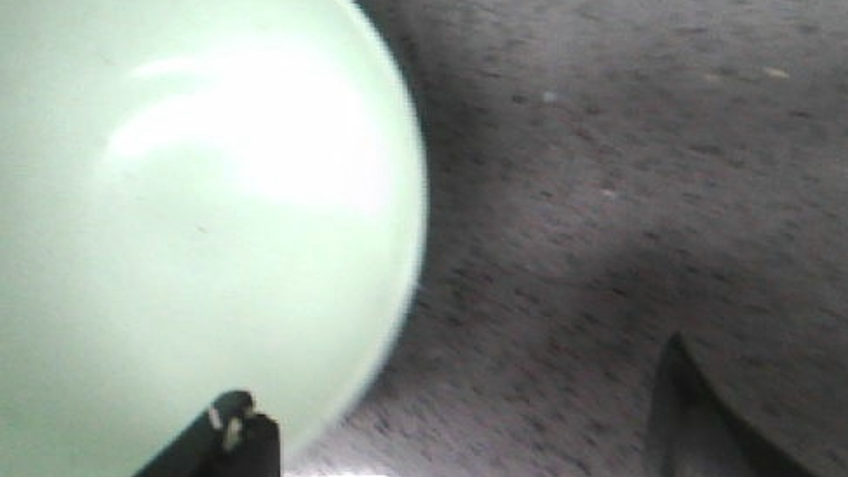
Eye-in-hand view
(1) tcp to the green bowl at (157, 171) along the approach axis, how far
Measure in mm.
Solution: Around 137 millimeters.
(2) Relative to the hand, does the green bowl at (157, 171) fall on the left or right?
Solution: Left.
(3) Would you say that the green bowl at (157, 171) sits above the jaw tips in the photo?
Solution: Yes.
